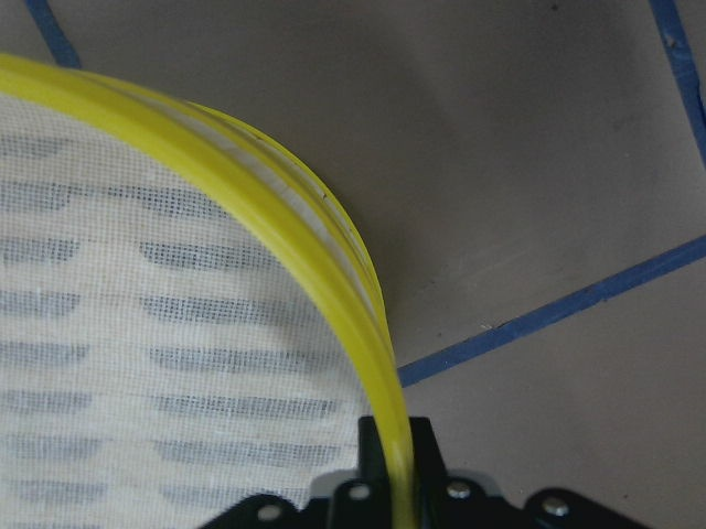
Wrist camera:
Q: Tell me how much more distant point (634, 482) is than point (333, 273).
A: 14.3 cm.
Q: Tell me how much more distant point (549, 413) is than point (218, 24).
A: 3.5 cm.
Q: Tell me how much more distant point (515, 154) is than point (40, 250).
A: 8.6 cm.
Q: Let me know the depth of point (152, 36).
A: 21.6 cm.
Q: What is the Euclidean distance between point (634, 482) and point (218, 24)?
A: 29.4 cm.
